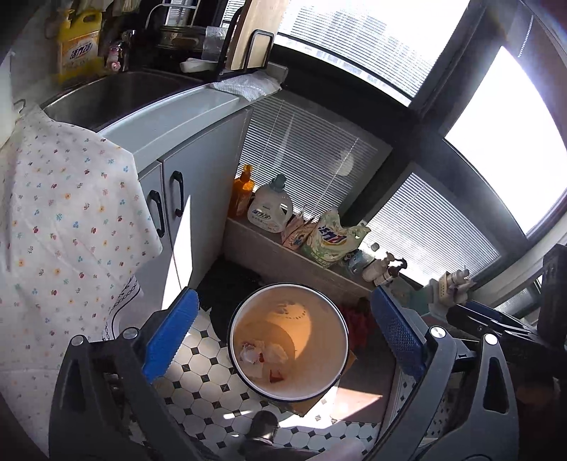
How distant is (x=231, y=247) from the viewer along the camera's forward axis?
103.5 cm

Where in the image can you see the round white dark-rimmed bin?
(236, 349)

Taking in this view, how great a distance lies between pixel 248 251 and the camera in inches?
40.08

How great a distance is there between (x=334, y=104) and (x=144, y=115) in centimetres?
52.9

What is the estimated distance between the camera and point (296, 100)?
60.8 centimetres

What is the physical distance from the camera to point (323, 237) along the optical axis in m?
0.810

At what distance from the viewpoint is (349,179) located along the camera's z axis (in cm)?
74.3

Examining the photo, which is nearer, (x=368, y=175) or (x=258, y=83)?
(x=258, y=83)

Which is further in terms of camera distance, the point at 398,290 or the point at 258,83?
the point at 398,290

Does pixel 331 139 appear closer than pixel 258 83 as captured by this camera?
No

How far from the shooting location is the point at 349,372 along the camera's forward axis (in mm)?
986

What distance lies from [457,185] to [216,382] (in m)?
1.270

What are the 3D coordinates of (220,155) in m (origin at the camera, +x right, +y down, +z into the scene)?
(-0.154, -0.176, 0.499)

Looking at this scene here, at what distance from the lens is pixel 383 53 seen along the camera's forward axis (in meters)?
0.436

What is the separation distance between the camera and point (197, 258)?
0.758 meters

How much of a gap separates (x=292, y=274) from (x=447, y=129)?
879 millimetres

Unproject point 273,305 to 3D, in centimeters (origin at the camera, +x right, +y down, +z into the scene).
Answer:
(-2.5, 19.1, 50.8)

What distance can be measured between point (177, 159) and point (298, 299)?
0.388 meters
